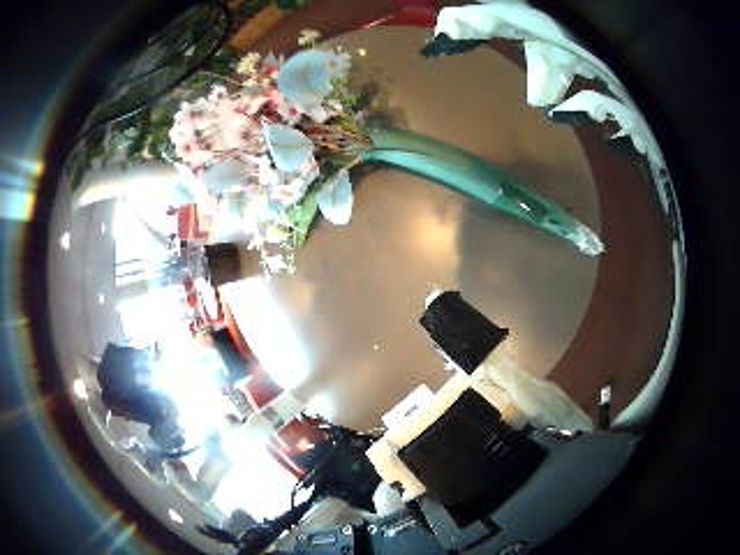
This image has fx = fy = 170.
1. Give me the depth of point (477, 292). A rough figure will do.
About 0.16 m
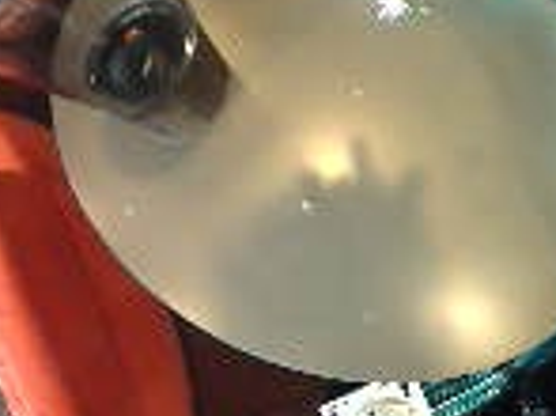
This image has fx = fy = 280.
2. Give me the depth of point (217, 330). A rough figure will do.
About 0.28 m
